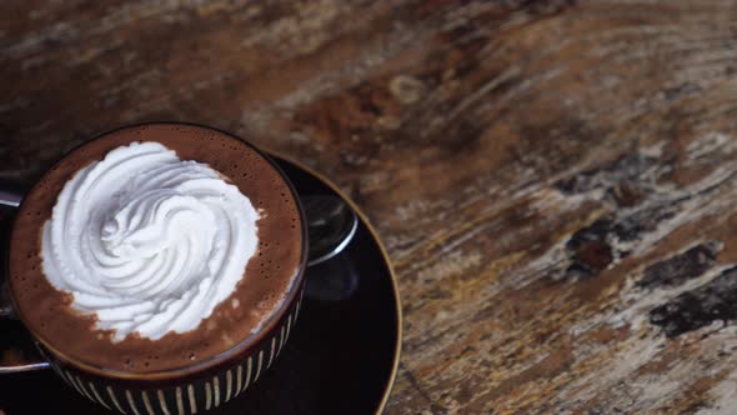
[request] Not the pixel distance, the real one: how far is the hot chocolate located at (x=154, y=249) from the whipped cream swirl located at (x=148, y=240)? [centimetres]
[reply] 0.3 centimetres
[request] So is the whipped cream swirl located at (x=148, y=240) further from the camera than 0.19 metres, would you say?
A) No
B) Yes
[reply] B) Yes
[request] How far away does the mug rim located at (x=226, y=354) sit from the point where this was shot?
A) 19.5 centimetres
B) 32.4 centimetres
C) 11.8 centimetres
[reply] B) 32.4 centimetres
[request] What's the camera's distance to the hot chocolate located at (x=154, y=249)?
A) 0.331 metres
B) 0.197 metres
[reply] A) 0.331 metres
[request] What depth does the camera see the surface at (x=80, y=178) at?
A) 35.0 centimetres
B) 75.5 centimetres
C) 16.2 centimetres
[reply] A) 35.0 centimetres
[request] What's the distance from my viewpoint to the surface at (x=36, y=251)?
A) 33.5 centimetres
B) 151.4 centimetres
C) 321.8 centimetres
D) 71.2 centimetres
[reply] A) 33.5 centimetres
